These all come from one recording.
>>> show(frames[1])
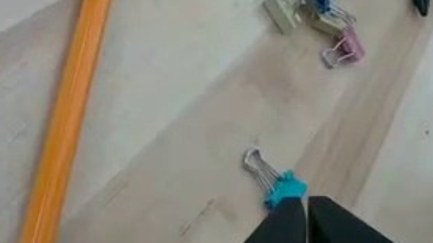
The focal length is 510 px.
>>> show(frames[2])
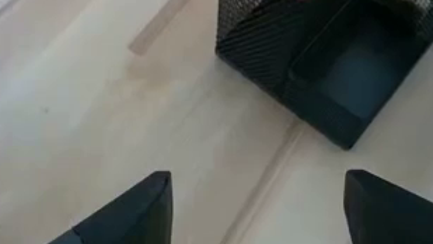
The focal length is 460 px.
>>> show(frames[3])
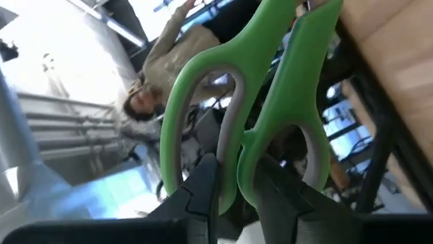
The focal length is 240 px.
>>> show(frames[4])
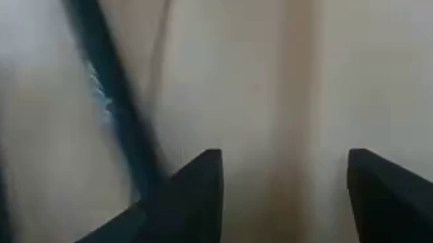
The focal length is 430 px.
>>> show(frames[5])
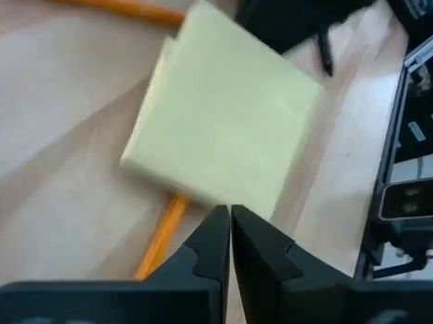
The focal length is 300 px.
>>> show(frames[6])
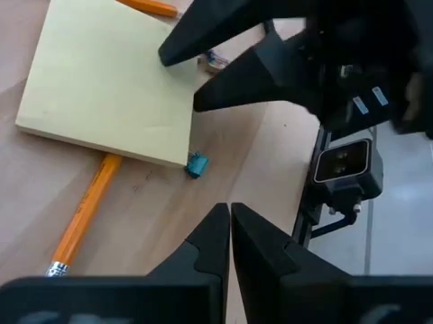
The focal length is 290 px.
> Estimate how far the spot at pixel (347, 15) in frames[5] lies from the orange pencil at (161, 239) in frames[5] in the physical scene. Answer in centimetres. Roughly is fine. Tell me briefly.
Straight line: 14 cm.
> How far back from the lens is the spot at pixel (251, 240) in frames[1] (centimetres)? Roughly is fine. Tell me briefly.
Close to 8 cm.
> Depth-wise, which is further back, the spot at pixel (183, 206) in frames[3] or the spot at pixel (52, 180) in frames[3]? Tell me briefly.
Farther: the spot at pixel (52, 180) in frames[3]
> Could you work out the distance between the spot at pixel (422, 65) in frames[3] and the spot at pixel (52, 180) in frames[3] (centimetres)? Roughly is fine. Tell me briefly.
Around 185 cm.
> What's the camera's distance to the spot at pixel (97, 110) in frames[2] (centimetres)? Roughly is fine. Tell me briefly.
Somewhere near 28 cm.
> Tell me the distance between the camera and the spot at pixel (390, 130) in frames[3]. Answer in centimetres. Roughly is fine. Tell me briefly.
Maybe 42 cm.
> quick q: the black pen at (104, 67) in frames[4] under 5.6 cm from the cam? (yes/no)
no
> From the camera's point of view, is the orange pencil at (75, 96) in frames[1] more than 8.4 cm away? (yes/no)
yes
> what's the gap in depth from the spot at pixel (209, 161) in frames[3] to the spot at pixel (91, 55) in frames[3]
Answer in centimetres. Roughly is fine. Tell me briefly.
351 cm, approximately.
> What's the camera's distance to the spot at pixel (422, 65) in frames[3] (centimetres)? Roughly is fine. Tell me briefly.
Approximately 31 cm.
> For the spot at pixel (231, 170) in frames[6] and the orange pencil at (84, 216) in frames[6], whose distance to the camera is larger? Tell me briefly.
The spot at pixel (231, 170) in frames[6] is further away.
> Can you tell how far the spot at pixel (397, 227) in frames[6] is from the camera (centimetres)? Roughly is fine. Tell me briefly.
Maybe 260 cm.
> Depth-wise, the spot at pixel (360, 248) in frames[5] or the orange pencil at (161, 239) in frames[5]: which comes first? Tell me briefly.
It's the orange pencil at (161, 239) in frames[5].
